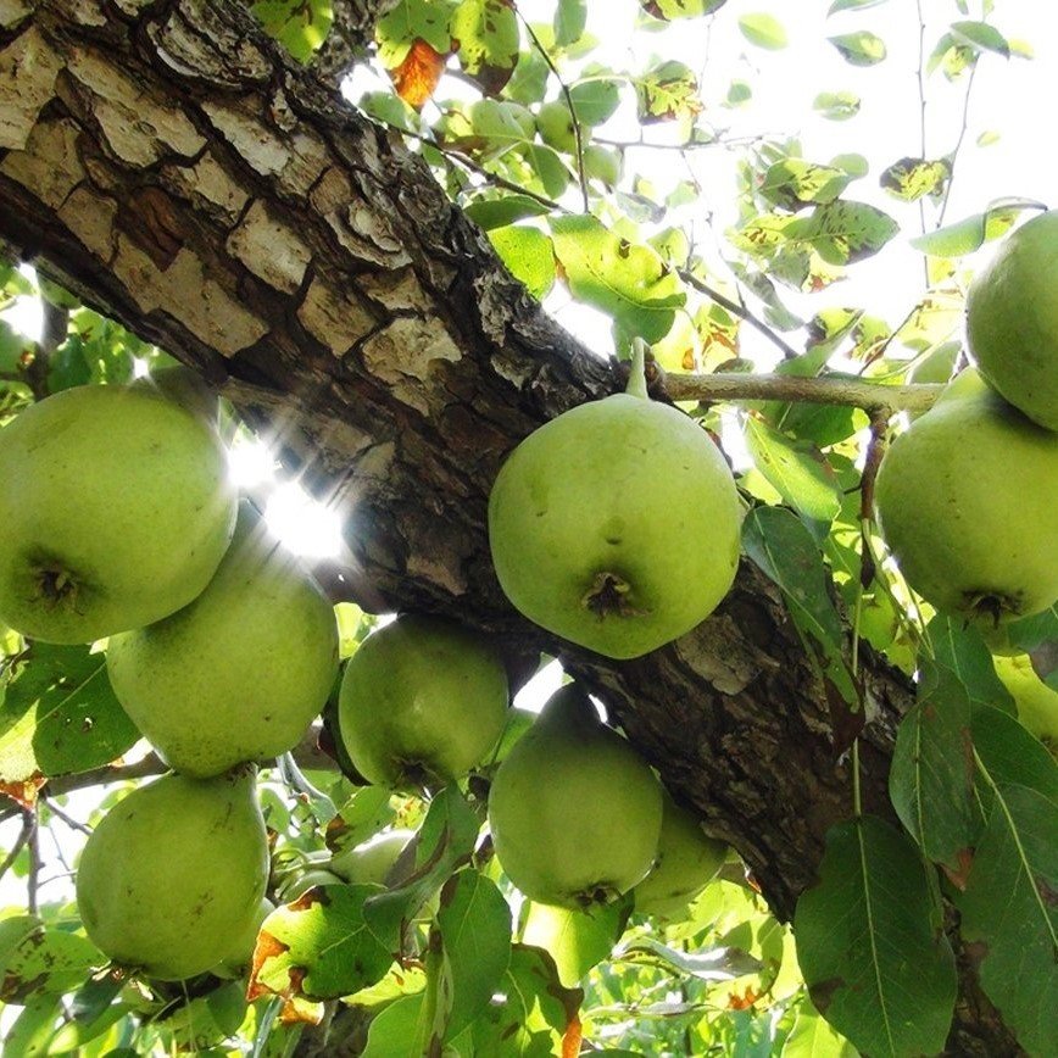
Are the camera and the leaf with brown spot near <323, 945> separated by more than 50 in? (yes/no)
No.
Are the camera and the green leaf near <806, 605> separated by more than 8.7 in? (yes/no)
Yes.
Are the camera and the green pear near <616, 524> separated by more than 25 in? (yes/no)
No.
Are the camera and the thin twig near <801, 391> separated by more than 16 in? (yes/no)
Yes.
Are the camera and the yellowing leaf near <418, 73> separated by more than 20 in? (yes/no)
Yes.
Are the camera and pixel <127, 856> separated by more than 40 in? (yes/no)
No.
